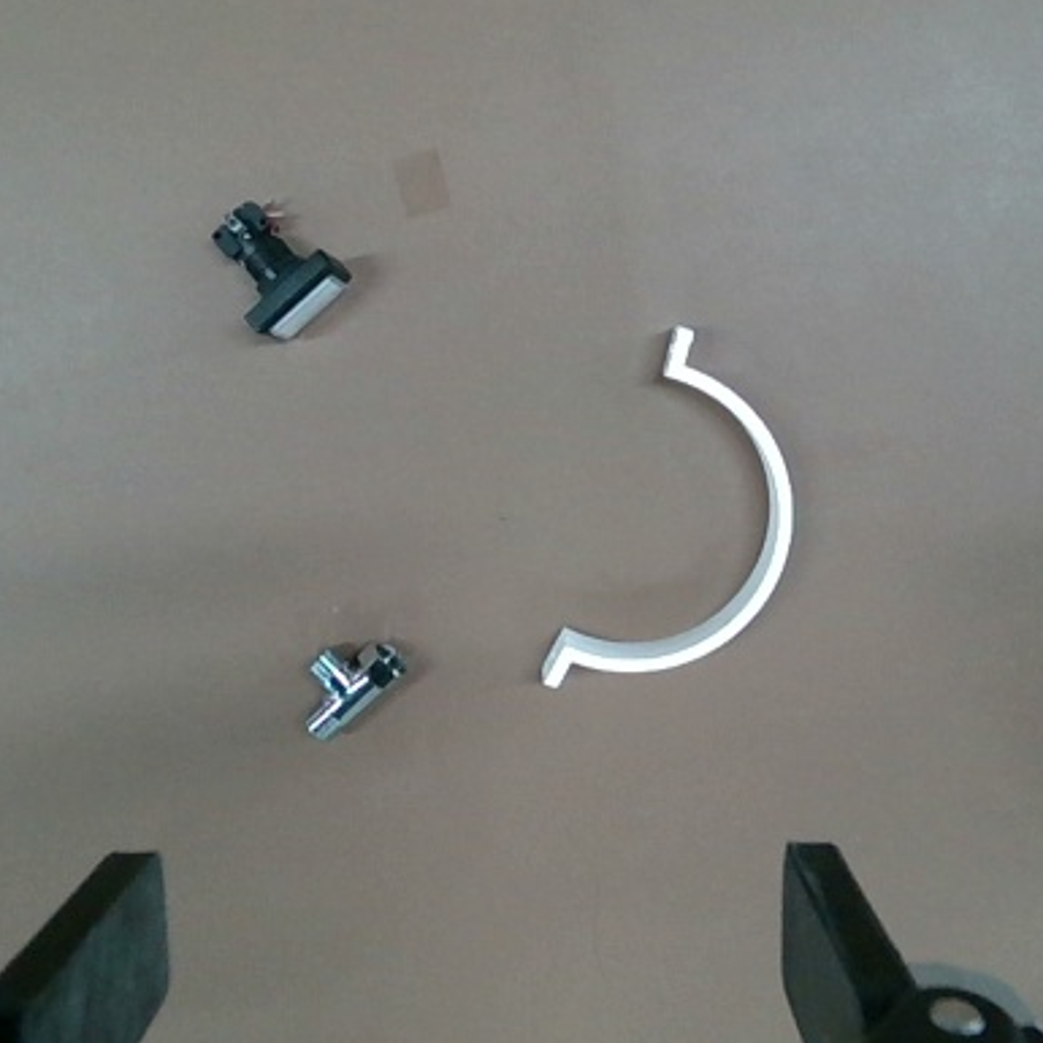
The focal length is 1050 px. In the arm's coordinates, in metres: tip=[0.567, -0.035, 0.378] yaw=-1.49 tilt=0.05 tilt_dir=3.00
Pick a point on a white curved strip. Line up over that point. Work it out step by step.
White curved strip: pixel (575, 651)
Spot straight below the gripper: (534, 490)
Error right in the picture ~ 0.020 m
Error up in the picture ~ -0.082 m
Picture right, in the arm's axes = (cos(yaw), sin(yaw)) = (cos(-1.49), sin(-1.49)) = (0.081, -0.997)
Picture up, in the arm's axes = (-sin(yaw), cos(yaw)) = (0.997, 0.081)
Move = error right * picture right + error up * picture up = 0.020 * (0.081, -0.997) + (-0.082) * (0.997, 0.081) = (-0.080, -0.027) m
Goal = tip + move = (0.567, -0.035) + (-0.080, -0.027) = (0.487, -0.062) m
Distance to move = sqrt((-0.080)**2 + (-0.027)**2) = 0.084 m
Lined up before moving (within 0.02 m)? 0.084 >= 0.02, so no
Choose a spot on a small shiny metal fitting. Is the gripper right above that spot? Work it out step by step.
Small shiny metal fitting: pixel (353, 686)
Spot straight below the gripper: (534, 490)
Error right in the picture ~ -0.094 m
Error up in the picture ~ -0.097 m
Picture right, in the arm's axes = (cos(yaw), sin(yaw)) = (cos(-1.49), sin(-1.49)) = (0.081, -0.997)
Picture up, in the arm's axes = (-sin(yaw), cos(yaw)) = (0.997, 0.081)
Move = error right * picture right + error up * picture up = -0.094 * (0.081, -0.997) + (-0.097) * (0.997, 0.081) = (-0.104, 0.086) m
Goal = tip + move = (0.567, -0.035) + (-0.104, 0.086) = (0.463, 0.051) m
Distance to move = sqrt((-0.104)**2 + 0.086**2) = 0.135 m
Lined up (within 0.02 m)? 0.135 >= 0.02, so no
